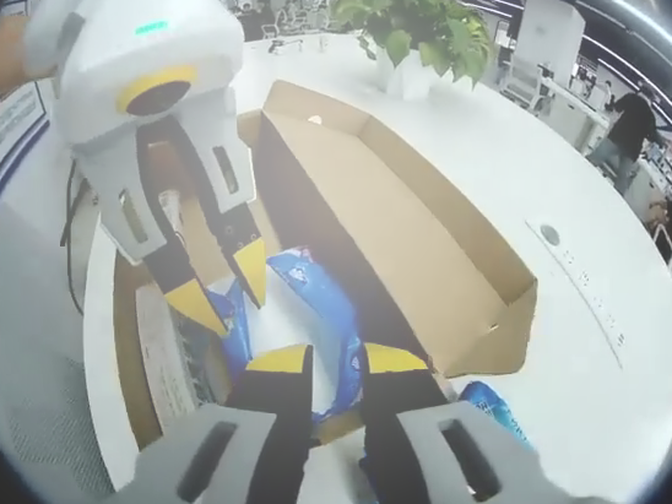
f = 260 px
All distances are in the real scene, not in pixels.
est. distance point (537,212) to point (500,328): 28 cm
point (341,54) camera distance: 78 cm
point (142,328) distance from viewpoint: 13 cm
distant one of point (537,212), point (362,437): Point (537,212)
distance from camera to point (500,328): 14 cm
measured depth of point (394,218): 20 cm
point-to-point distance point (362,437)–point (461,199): 23 cm
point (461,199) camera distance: 24 cm
